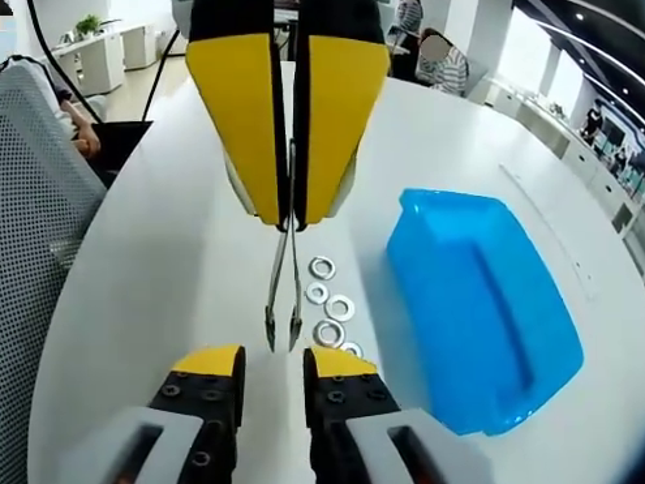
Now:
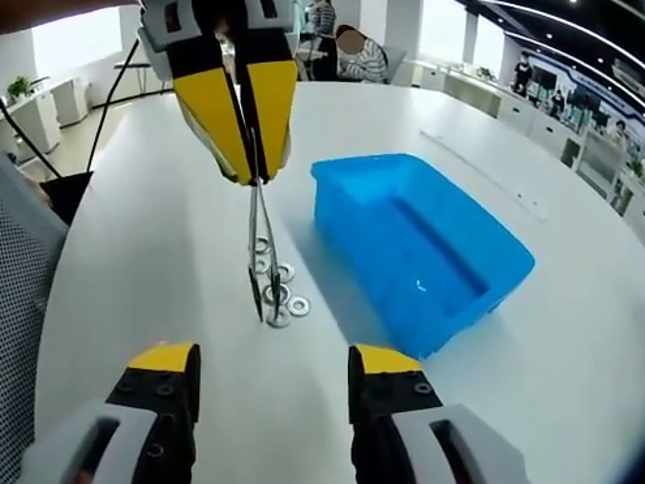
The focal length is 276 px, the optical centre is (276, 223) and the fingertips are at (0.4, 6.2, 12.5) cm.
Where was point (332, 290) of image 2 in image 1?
[389, 343]
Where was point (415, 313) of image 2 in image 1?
[463, 393]
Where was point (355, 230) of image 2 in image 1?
[425, 276]
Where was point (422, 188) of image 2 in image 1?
[502, 241]
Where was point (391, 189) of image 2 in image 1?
[472, 235]
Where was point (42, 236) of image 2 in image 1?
[74, 195]
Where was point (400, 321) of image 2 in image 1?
[447, 398]
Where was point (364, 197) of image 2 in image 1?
[443, 237]
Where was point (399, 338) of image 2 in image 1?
[440, 415]
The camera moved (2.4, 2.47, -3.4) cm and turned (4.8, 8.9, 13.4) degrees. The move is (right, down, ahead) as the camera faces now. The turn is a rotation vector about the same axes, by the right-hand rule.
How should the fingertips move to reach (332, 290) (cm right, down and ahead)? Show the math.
Same point in image 1: (389, 343)
Lens distortion: too large to triangulate
Depth ≈ 19.0 cm
Right of the camera ≈ 4.0 cm
Down from the camera ≈ 4.7 cm
Offset = (right, down, depth) − fingertips = (4.0, 4.7, 19.0) − (0.4, 6.2, 12.5) = (3.6, -1.5, 6.5) cm
Between the fingers? no
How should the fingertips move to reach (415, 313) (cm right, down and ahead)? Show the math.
Same point in image 1: (463, 393)
Lens distortion: too large to triangulate
Depth ≈ 13.1 cm
Right of the camera ≈ 7.5 cm
Down from the camera ≈ 4.9 cm
Offset = (right, down, depth) − fingertips = (7.5, 4.9, 13.1) − (0.4, 6.2, 12.5) = (7.1, -1.3, 0.6) cm
Between the fingers? no
